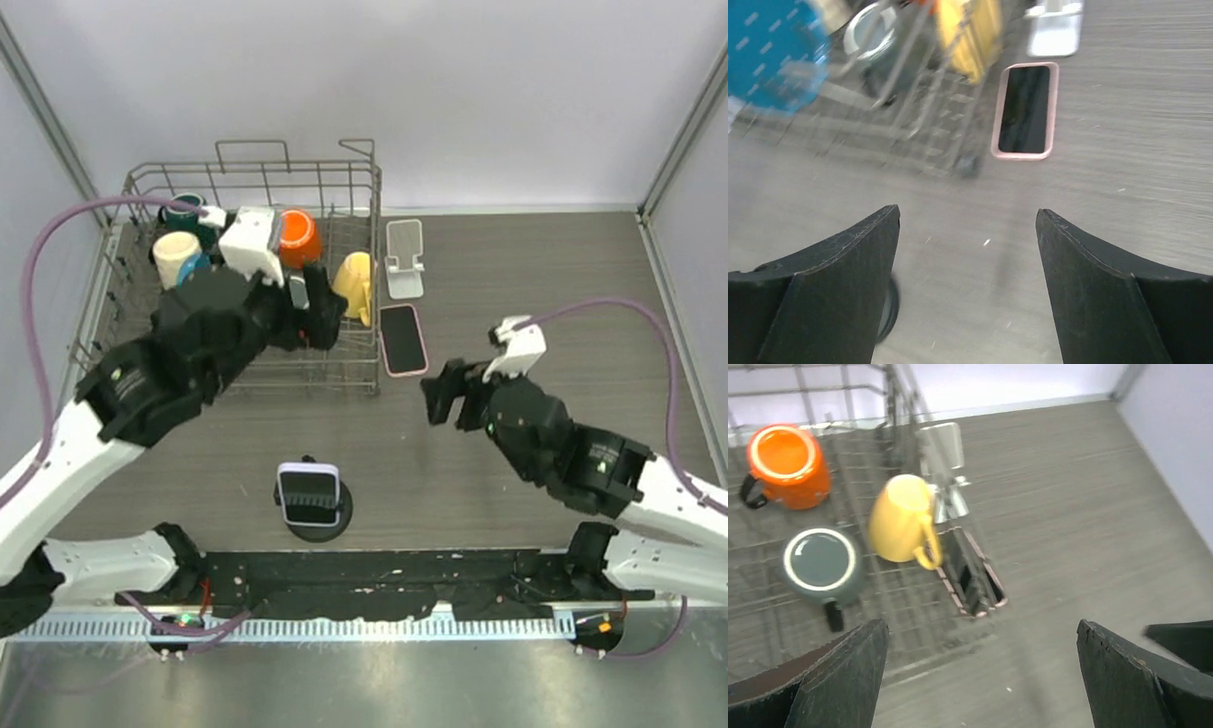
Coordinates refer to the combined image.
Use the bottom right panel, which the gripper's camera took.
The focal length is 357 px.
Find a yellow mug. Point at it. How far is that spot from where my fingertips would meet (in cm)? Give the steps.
Where the fingertips would meet: pixel (982, 626), depth ~ 14.9 cm
Yellow mug: pixel (904, 520), depth ~ 42.7 cm
Ahead = object depth - fingertip depth = 42.7 - 14.9 = 27.8 cm
Right of the fingertips ~ -10.1 cm
Down from the fingertips ~ -9.4 cm
Straight-line distance = sqrt(ahead**2 + right**2 + down**2) = sqrt(27.8**2 + (-10.1)**2 + (-9.4)**2) = 31.0 cm
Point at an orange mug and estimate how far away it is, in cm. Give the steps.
Location: (786, 464)
Edge pixels: (785, 505), (788, 424)
Apparent span = sqrt((788 - 785)**2 + (505 - 424)**2) = 81 px
True span ~ 10.6 cm
Depth = focal length * true span / apparent span = 357 * 10.6 / 81 = 46.7 cm
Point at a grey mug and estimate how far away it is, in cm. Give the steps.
Location: (822, 562)
Edge pixels: (804, 596), (855, 547)
Apparent span = sqrt((855 - 804)**2 + (596 - 547)**2) = 71 px
True span ~ 7.6 cm
Depth = focal length * true span / apparent span = 357 * 7.6 / 71 = 38.2 cm
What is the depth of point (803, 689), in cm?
8.0
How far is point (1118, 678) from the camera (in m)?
0.104
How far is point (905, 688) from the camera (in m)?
0.482
